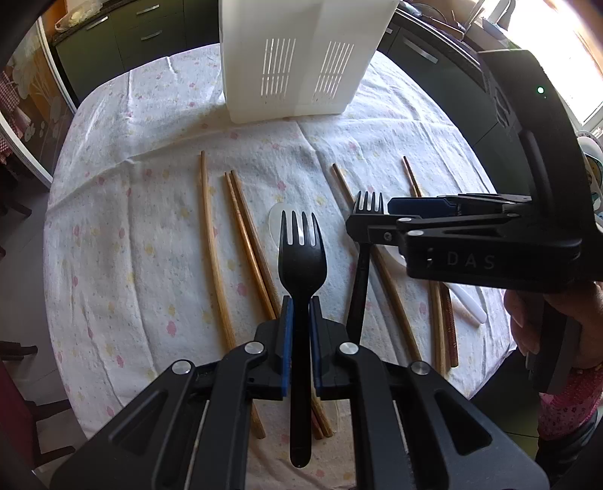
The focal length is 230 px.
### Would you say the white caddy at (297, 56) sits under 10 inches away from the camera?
Yes.

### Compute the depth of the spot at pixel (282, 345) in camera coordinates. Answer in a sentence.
From where the picture was taken, the spot at pixel (282, 345) is about 3.3 inches away.

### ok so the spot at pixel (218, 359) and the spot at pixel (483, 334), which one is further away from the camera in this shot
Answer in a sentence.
Between the spot at pixel (218, 359) and the spot at pixel (483, 334), the one lying at greater depth is the spot at pixel (483, 334).

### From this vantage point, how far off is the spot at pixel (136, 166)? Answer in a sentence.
In this image, the depth of the spot at pixel (136, 166) is roughly 6.8 inches.

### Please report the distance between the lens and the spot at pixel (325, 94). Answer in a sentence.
Measured from the camera, the spot at pixel (325, 94) is 7.8 inches away.

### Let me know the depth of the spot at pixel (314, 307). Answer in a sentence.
The spot at pixel (314, 307) has a depth from the camera of 4.4 inches.

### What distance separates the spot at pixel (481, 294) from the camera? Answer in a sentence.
The estimated depth of the spot at pixel (481, 294) from the camera is 7.8 inches.

